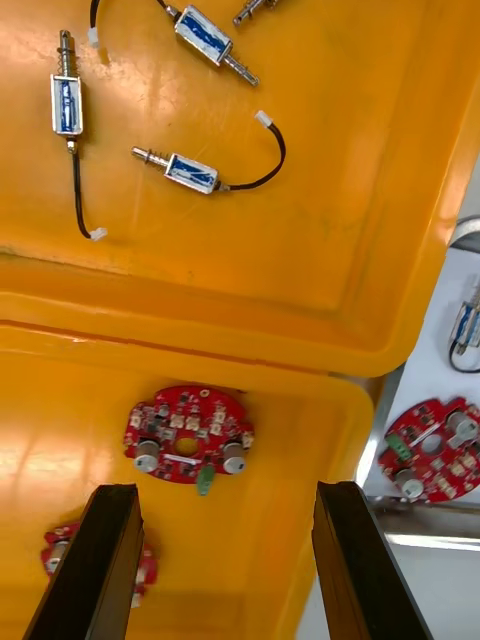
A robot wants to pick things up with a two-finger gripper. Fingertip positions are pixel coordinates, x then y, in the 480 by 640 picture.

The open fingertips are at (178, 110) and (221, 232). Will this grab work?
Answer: Yes

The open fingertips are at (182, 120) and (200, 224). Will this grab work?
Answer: Yes

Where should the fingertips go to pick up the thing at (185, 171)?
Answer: [[200, 136], [220, 211]]

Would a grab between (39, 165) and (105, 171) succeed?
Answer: No

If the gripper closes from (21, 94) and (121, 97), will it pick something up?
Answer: Yes

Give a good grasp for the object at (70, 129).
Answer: [[37, 92], [105, 100]]

